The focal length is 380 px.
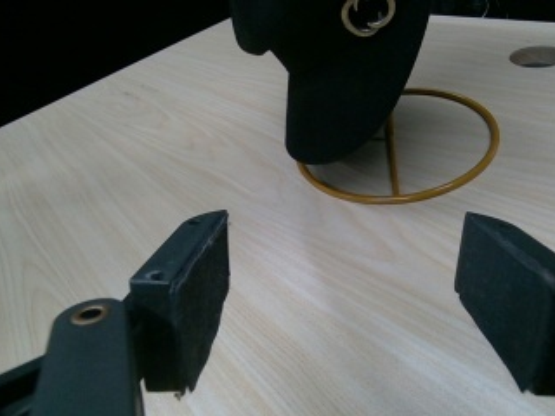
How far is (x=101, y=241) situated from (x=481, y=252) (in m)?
0.289

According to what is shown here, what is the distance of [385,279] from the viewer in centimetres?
20.8

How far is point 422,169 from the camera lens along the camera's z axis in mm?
268

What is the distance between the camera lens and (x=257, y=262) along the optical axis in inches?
9.63

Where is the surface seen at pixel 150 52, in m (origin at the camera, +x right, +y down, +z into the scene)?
(-0.235, -0.288, 0.716)

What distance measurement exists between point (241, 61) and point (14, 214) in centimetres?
32.9

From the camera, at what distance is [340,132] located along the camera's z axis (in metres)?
0.214

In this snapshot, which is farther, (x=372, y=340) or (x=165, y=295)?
(x=372, y=340)

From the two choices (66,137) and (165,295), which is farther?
(66,137)

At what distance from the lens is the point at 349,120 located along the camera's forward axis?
208 mm

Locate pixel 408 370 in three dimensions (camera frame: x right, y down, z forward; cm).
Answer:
(6.0, 7.5, 16.9)

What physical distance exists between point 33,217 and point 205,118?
19.0 centimetres

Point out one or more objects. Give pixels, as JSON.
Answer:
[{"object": "ring stand", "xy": [399, 144]}]

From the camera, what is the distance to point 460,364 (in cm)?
16.4

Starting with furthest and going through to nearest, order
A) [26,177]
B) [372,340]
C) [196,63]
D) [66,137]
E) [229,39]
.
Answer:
[229,39]
[196,63]
[66,137]
[26,177]
[372,340]

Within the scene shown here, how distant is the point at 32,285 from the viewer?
29.0 centimetres

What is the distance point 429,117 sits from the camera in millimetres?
313

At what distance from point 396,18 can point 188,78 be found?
1.336ft
